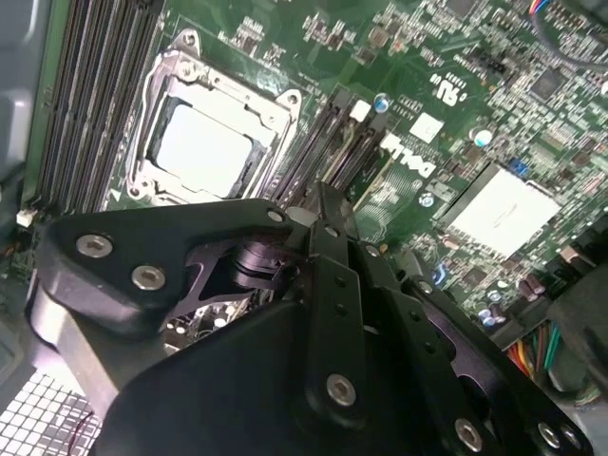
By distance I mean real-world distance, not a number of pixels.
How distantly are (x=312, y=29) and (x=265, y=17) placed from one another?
0.072 ft

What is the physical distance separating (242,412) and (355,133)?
0.505 feet

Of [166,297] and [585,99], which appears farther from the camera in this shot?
[585,99]

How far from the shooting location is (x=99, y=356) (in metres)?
0.065

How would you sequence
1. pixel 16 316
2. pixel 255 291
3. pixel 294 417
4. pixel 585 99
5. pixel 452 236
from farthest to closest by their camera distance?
pixel 16 316
pixel 452 236
pixel 585 99
pixel 255 291
pixel 294 417

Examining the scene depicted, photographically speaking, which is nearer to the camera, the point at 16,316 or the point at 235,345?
the point at 235,345

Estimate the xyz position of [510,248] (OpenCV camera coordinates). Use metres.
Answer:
(0.120, 0.013, 0.215)

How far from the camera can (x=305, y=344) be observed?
0.073 meters

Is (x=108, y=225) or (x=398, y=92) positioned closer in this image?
(x=108, y=225)

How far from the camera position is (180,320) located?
0.884ft

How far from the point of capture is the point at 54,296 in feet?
0.226

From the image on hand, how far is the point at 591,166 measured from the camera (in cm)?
19.8

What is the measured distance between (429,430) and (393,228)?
0.544ft

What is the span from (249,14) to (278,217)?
4.17 inches

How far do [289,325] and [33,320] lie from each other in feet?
0.171

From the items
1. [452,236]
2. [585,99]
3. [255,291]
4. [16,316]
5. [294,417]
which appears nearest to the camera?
[294,417]

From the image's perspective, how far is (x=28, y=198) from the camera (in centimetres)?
22.7

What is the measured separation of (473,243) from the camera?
0.228 metres

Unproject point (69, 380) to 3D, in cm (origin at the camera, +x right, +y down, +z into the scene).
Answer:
(-4.9, 3.3, 7.9)

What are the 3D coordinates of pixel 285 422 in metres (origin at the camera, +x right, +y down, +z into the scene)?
(-0.003, 0.032, 0.061)

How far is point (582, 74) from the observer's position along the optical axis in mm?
175

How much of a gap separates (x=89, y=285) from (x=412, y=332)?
70 millimetres

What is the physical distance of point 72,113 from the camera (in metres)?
0.197
